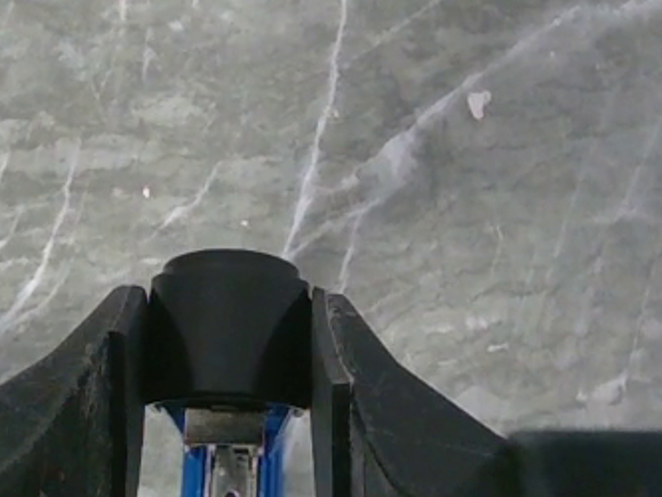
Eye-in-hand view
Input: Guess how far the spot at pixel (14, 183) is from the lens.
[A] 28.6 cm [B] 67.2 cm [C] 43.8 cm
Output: A
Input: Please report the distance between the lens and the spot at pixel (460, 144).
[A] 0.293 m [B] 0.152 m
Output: A
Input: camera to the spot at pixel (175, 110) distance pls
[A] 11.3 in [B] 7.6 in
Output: A
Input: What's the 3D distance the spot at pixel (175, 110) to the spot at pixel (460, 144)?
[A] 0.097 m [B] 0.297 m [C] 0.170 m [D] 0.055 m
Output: A
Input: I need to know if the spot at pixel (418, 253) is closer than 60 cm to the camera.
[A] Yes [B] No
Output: A
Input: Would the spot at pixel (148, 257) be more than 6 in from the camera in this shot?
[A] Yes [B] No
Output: A
